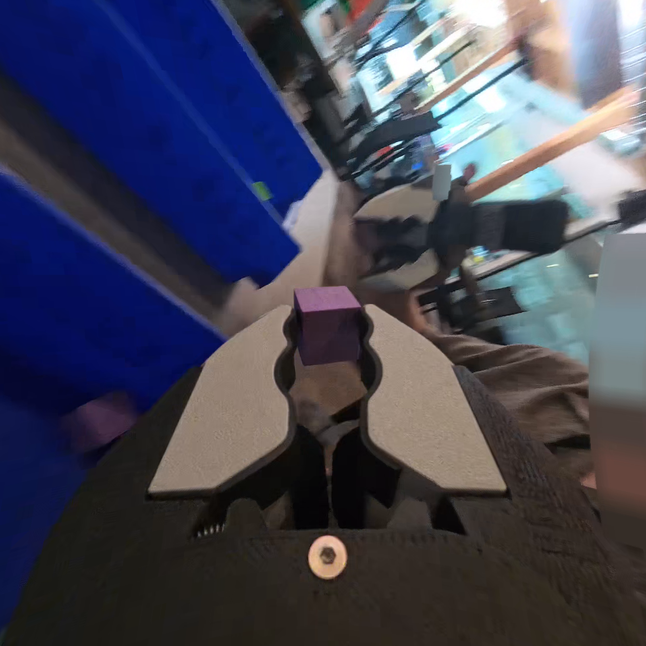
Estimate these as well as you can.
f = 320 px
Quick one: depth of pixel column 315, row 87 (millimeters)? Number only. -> 1757
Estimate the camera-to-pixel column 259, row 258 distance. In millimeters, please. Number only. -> 324
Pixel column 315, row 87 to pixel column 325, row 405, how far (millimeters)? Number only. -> 1737
